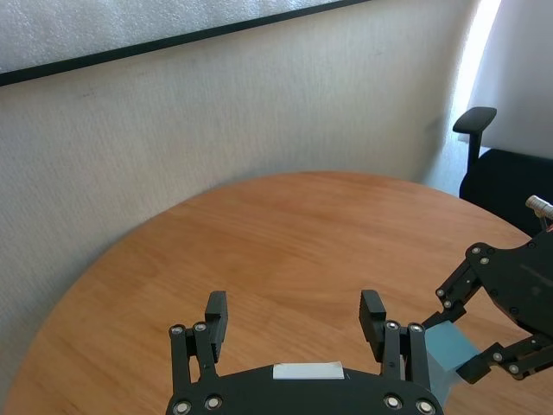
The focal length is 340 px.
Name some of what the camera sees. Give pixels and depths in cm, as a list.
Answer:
- black office chair [484,165]: 119.5 cm

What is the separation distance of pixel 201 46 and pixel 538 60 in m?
1.102

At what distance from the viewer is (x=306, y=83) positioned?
0.678 meters

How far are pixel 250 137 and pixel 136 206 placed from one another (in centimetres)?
23.8

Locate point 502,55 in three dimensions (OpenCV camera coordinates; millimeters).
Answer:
(751, -507, 1097)

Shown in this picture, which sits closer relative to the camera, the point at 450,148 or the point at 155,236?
the point at 155,236

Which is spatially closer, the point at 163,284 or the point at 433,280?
the point at 433,280

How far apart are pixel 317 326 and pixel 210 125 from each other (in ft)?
1.216

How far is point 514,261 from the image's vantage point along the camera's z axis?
0.769 ft

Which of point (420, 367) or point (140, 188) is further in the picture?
point (140, 188)

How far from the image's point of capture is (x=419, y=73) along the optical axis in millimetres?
974

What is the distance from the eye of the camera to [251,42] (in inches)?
22.00

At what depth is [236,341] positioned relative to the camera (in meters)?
0.343

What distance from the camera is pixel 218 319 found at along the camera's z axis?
0.511ft

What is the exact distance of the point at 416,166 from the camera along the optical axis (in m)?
1.201

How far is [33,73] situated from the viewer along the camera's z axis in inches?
14.16

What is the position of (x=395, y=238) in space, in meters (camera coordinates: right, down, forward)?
(0.160, 0.035, 0.442)

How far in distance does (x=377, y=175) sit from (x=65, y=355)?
0.497m
